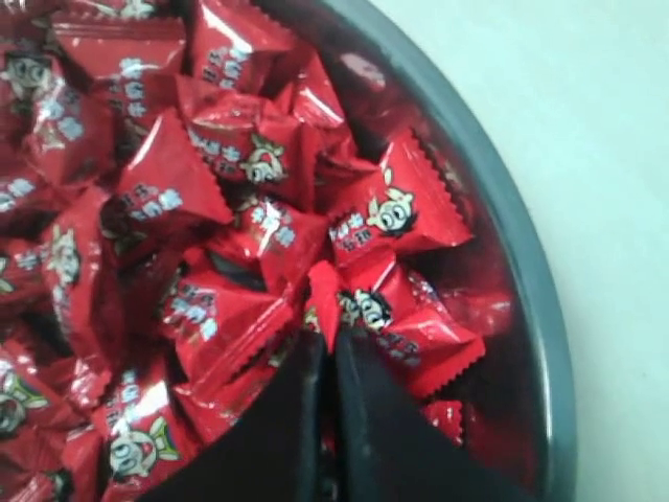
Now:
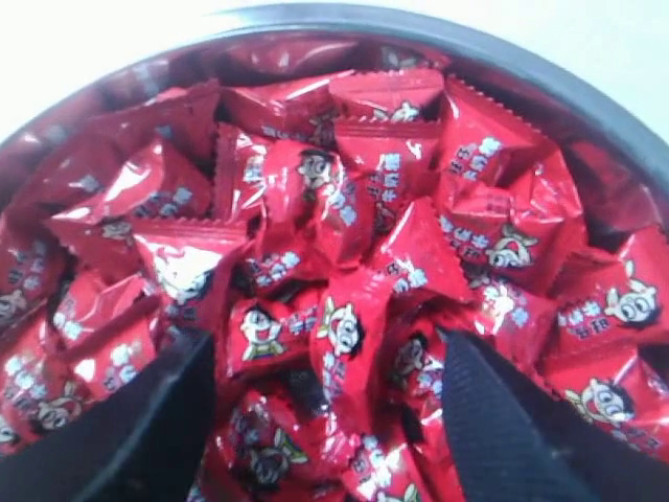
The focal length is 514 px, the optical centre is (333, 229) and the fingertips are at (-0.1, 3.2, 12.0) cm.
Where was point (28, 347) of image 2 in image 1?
out of view
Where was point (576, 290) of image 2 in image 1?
[342, 203]
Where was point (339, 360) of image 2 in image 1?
[65, 292]
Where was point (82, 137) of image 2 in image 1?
out of view
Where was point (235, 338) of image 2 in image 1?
out of view
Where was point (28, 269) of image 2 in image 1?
out of view
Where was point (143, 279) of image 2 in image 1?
out of view
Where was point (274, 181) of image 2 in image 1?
out of view
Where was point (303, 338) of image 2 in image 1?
[39, 273]
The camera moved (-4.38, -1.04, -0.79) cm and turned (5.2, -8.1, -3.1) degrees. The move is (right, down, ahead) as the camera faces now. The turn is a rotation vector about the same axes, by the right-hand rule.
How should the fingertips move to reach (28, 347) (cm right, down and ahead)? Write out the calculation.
In image 1: out of view, so can't triangulate
Depth ≈ 13.7 cm
Right of the camera = (x − centre x) × depth / focal length = (28 − 333) × 13.7 / 514 = -8.1 cm
Down from the camera = (y − centre y) × depth / focal length = (347 − 229) × 13.7 / 514 = 3.1 cm
Offset = (right, down, depth) − fingertips = (-8.1, 3.1, 13.7) − (-0.1, 3.2, 12.0) = (-8.0, -0.1, 1.7) cm
Would the fingertips close on that exact spot? no
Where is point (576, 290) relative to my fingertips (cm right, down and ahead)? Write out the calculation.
In image 1: (342, 203)
Lens distortion: small
Without the rotation = (342, 203) rotated by (-5.2, 8.1, 3.1) degrees = (415, 252)
Disparity in x = 415 − 576 = -161 px
Pixels from centre = 415 − 333 = 82 px
Depth = (focal length × move right − pixels from centre × move ahead) / disparity = (514 × (-4.38) − 82 × (-0.79)) / (-161) = (-2251.32 − (-64.78)) / (-161) = -2186.54 / (-161) = 13.6 cm
Right of the camera = (x − centre x) × depth / focal length = (576 − 333) × 13.6 / 514 = 6.4 cm
Down from the camera = (y − centre y) × depth / focal length = (290 − 229) × 13.6 / 514 = 1.6 cm
Offset = (right, down, depth) − fingertips = (6.4, 1.6, 13.6) − (-0.1, 3.2, 12.0) = (6.5, -1.6, 1.6) cm
Would the fingertips close on that exact spot? no
